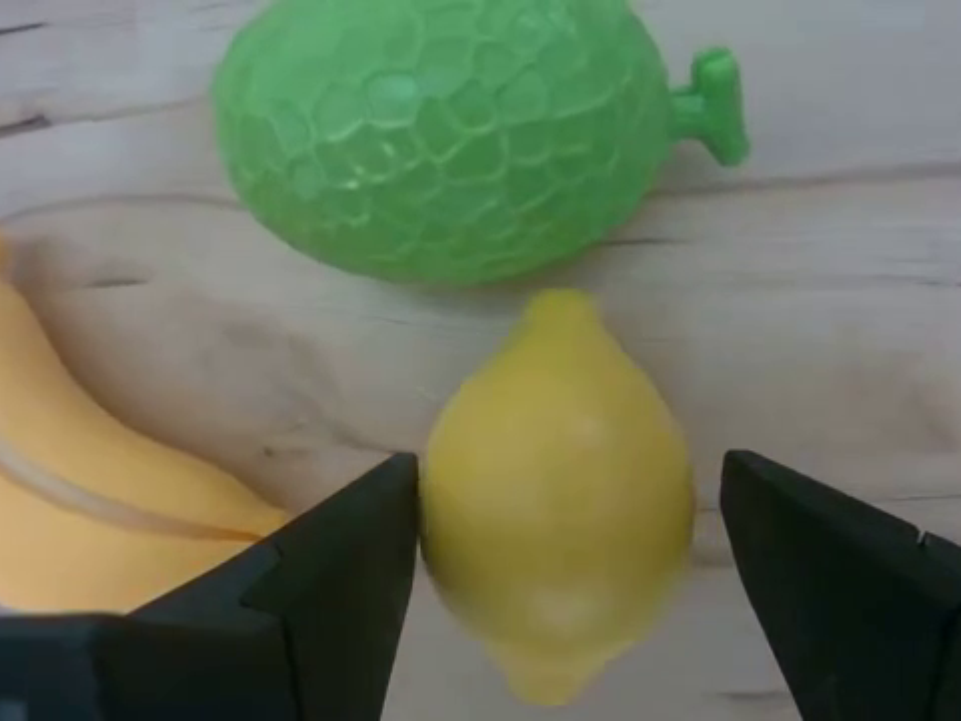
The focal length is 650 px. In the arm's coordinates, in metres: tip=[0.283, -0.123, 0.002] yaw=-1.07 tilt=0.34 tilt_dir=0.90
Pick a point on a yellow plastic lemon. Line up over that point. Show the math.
Yellow plastic lemon: pixel (555, 483)
Spot straight below the gripper: (575, 474)
Error right in the image ~ -0.002 m
Error up in the image ~ 0.002 m
Image right, in the arm's axes = (cos(yaw), sin(yaw)) = (cos(-1.07), sin(-1.07)) = (0.480, -0.877)
Image up, in the arm's axes = (-sin(yaw), cos(yaw)) = (0.877, 0.480)
Move = error right * image right + error up * image up = -0.002 * (0.480, -0.877) + 0.002 * (0.877, 0.480) = (0.001, 0.003) m
New position = tip + move = (0.283, -0.123) + (0.001, 0.003) = (0.284, -0.120) m
Distance to move = sqrt(0.001**2 + 0.003**2) = 0.003 m
Already lined up (within 0.02 m)? 0.003 < 0.02, so yes
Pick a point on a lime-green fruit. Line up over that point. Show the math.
Lime-green fruit: pixel (453, 129)
Spot straight below the gripper: (575, 474)
Error right in the image ~ -0.015 m
Error up in the image ~ 0.049 m
Image right, in the arm's axes = (cos(yaw), sin(yaw)) = (cos(-1.07), sin(-1.07)) = (0.480, -0.877)
Image up, in the arm's axes = (-sin(yaw), cos(yaw)) = (0.877, 0.480)
Move = error right * image right + error up * image up = -0.015 * (0.480, -0.877) + 0.049 * (0.877, 0.480) = (0.036, 0.037) m
New position = tip + move = (0.283, -0.123) + (0.036, 0.037) = (0.319, -0.086) m
Distance to move = sqrt(0.036**2 + 0.037**2) = 0.052 m
Already lined up (within 0.02 m)? 0.052 >= 0.02, so no
